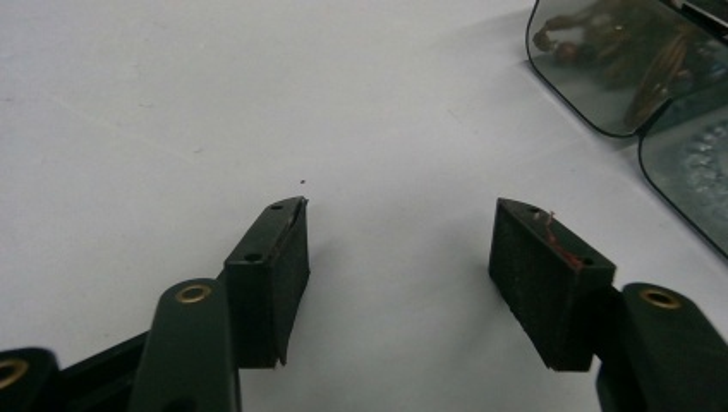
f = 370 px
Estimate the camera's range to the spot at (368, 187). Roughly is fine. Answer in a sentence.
The spot at (368, 187) lies at roughly 12 cm from the camera.
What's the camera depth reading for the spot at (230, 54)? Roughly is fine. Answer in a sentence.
The range from the camera to the spot at (230, 54) is 16 cm.
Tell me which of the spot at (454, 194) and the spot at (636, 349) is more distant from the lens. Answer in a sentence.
Between the spot at (454, 194) and the spot at (636, 349), the more distant from the lens is the spot at (454, 194).
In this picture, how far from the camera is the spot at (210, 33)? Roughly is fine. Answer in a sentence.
Looking through the camera, the spot at (210, 33) is about 16 cm away.
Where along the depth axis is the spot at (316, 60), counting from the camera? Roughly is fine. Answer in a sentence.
The distance from the camera to the spot at (316, 60) is 15 cm.
